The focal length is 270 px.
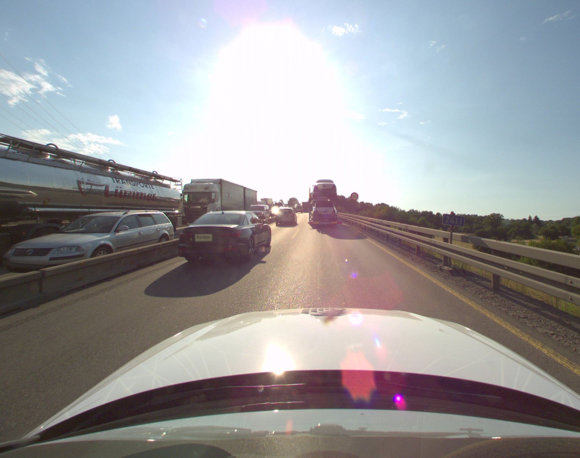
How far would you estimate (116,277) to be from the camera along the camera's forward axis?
21.7ft

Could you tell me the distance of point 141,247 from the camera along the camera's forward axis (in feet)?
25.7

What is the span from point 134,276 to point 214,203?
16273 mm

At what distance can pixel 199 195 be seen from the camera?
23.9 metres

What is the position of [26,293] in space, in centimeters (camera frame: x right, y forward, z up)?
(-415, 499, -99)

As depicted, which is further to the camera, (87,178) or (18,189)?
(87,178)

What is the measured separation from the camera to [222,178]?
23863mm

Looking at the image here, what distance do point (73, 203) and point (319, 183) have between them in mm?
13705

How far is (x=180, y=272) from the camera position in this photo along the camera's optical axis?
6.92 metres

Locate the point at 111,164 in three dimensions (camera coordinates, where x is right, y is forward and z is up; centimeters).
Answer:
(-733, 1215, 272)

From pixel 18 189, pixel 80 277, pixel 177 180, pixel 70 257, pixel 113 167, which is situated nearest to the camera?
pixel 80 277

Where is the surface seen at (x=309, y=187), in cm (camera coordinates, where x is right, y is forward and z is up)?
(193, 2430, 372)

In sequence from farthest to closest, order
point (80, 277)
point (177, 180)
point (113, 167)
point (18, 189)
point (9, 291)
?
point (177, 180)
point (113, 167)
point (18, 189)
point (80, 277)
point (9, 291)

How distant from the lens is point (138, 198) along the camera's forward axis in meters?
13.9

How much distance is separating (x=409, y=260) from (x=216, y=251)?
515cm

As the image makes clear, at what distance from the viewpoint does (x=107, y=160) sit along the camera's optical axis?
41.6 feet

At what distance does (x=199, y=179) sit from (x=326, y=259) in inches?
736

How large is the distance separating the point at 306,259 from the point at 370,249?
2.97 m

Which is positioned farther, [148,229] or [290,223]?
[290,223]

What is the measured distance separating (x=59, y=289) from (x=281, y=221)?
1897 cm

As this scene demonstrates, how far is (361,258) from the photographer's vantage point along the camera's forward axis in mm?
7992

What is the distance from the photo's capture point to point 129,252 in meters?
7.31

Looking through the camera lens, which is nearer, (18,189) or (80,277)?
(80,277)
